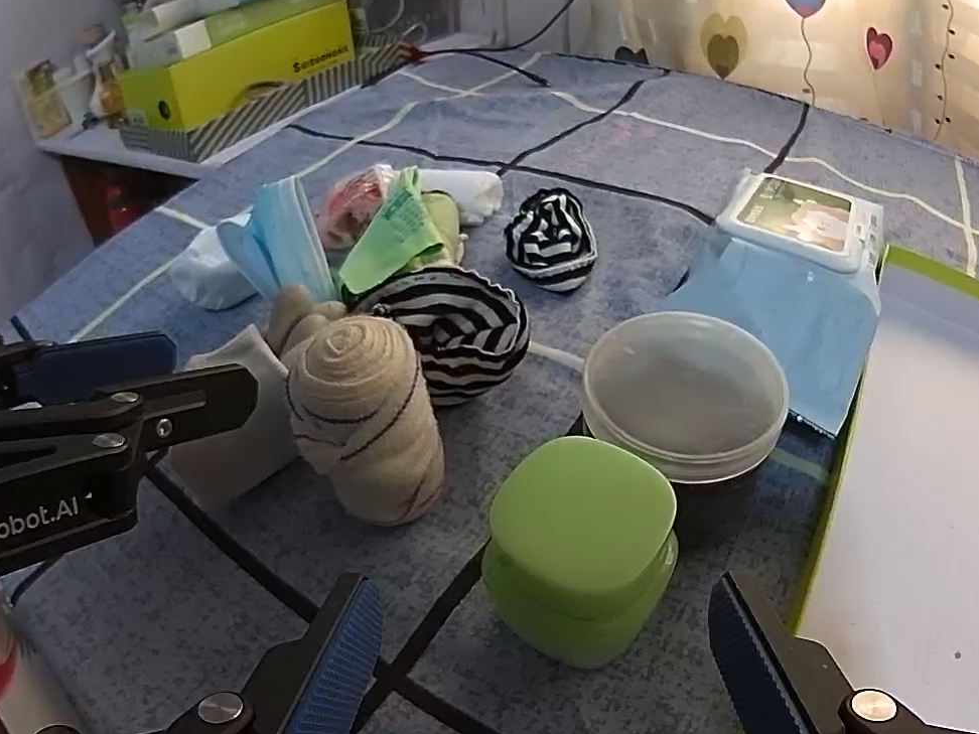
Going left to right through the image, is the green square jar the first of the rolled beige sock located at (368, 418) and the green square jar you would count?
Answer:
No.
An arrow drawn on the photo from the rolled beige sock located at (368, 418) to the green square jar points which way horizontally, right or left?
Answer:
Right.
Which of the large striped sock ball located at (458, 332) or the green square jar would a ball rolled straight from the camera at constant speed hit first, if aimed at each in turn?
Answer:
The green square jar.
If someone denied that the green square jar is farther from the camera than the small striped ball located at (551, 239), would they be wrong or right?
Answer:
Right.
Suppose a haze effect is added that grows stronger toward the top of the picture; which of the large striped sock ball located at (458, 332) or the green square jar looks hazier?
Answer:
The large striped sock ball.
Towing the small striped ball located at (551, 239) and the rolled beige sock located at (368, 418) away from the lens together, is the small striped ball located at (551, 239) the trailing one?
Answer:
No.
